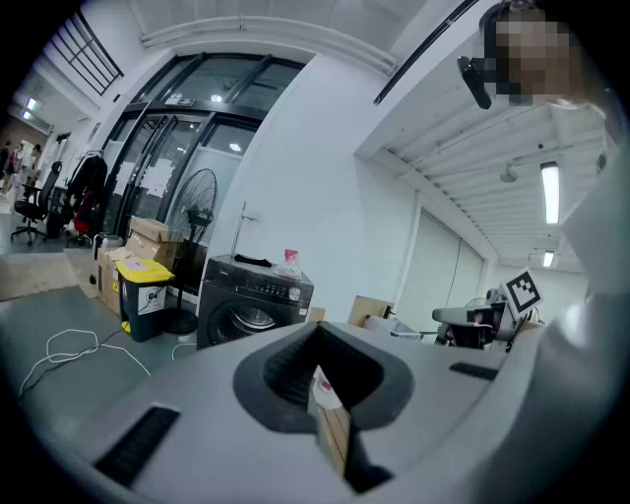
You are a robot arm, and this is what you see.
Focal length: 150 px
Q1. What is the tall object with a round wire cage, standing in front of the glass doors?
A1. a standing fan

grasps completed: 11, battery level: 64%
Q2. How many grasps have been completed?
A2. 11 grasps

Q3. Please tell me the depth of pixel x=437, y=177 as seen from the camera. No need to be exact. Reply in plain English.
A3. Its depth is about 6 ft.

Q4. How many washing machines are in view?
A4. one

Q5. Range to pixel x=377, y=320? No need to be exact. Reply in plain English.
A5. Close to 5 ft.

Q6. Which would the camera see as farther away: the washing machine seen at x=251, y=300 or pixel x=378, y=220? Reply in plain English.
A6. Pixel x=378, y=220 lies farther out.

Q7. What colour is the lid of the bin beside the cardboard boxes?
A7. yellow

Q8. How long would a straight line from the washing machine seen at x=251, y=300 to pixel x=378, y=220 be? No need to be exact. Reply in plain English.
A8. Approximately 5 ft.

